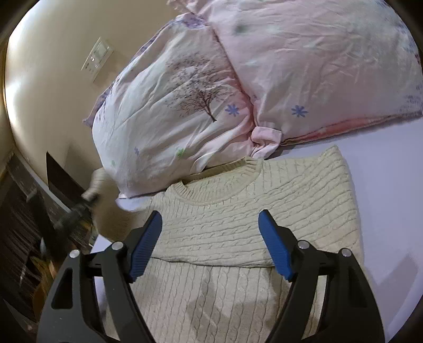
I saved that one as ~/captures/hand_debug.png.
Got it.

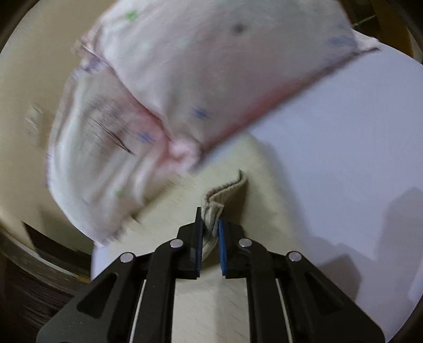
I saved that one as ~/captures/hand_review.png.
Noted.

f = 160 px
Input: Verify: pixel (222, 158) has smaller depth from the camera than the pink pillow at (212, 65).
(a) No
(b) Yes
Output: a
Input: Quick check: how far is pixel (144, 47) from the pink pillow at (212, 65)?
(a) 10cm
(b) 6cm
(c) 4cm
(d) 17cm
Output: a
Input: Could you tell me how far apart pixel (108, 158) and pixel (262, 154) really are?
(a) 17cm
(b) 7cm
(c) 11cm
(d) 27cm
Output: d
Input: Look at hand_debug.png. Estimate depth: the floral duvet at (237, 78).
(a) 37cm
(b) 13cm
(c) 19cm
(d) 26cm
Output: d
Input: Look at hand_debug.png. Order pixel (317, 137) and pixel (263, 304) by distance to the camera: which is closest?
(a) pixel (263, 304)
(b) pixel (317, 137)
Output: a
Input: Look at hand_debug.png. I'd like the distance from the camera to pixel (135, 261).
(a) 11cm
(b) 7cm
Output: b
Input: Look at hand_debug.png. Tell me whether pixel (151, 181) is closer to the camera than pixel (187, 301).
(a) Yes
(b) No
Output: b
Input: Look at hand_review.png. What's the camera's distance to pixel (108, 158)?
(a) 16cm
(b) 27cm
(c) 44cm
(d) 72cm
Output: b
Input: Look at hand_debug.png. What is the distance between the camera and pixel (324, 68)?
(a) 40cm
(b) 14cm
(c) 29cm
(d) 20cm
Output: b
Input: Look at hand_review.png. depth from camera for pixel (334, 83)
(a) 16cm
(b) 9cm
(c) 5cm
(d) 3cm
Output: a
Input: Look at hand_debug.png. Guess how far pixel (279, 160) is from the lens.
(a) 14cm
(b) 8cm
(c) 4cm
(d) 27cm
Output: d
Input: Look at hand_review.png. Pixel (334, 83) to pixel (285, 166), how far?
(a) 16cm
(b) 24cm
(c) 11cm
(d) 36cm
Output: a
